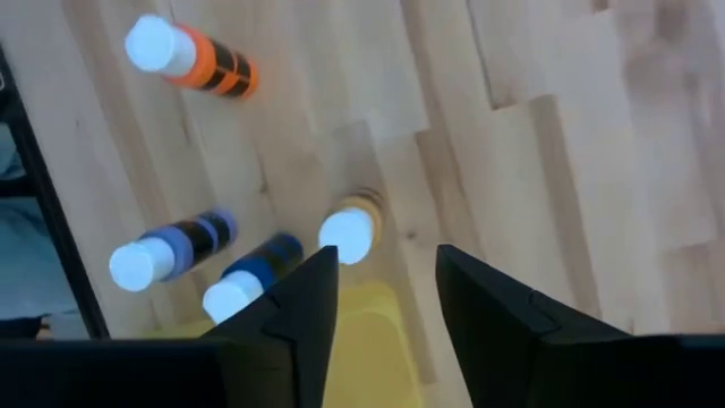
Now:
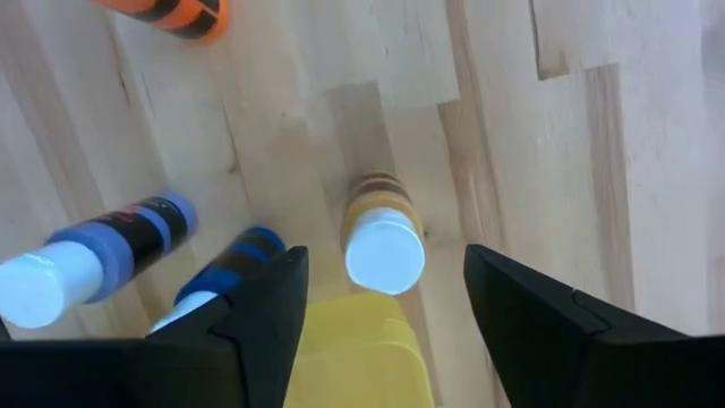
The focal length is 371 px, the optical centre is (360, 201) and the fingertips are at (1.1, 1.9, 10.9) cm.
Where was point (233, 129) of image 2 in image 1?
[263, 161]
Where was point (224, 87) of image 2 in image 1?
[256, 131]
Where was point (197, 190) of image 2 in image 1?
[237, 206]
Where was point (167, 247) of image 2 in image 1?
[215, 247]
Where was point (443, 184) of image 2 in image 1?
[423, 195]
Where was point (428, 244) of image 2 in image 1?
[413, 244]
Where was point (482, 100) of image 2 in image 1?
[448, 128]
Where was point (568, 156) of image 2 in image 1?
[523, 169]
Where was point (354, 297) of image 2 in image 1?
[356, 287]
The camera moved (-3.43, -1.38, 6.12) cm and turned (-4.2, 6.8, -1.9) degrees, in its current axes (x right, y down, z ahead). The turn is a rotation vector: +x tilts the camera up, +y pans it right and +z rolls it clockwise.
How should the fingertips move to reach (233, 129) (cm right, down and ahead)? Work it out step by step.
Same point in image 1: (263, 161)
Lens distortion: small
Without the rotation = (263, 161) rotated by (4.2, -6.8, 1.9) degrees = (215, 127)
Shift in x = 215 - 233 = -18 px
Pixels from centre = 215 - 360 = -145 px
Depth = (focal length * move right - pixels from centre * move ahead) / shift = (371 * (-3.43) - (-145) * 6.12) / (-18) = (-1272.53 - (-887.4)) / (-18) = -385.13 / (-18) = 21.4 cm
Right of the camera = (x - centre x) * depth / focal length = (233 - 360) * 21.4 / 371 = -7.3 cm
Down from the camera = (y - centre y) * depth / focal length = (129 - 201) * 21.4 / 371 = -4.2 cm
From the fingertips = (right, down, depth) - fingertips = (-7.3, -4.2, 21.4) - (1.1, 1.9, 10.9) = (-8.4, -6.1, 10.5) cm
Between the fingers? no
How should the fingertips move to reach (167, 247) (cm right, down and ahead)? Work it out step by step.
Same point in image 1: (215, 247)
Lens distortion: small
Without the rotation = (215, 247) rotated by (4.2, -6.8, 1.9) degrees = (162, 216)
Shift in y = 216 - 247 = -31 px
Pixels from centre = 216 - 201 = 15 px
Depth = (focal length * move down - pixels from centre * move ahead) / shift = (371 * (-1.38) - 15 * 6.12) / (-31) = (-511.98 - 91.8) / (-31) = -603.78 / (-31) = 19.5 cm
Right of the camera: about -10.3 cm
Down from the camera: about 2.5 cm
From the fingertips = (right, down, depth) - fingertips = (-10.3, 2.5, 19.5) - (1.1, 1.9, 10.9) = (-11.4, 0.6, 8.6) cm
Between the fingers? no
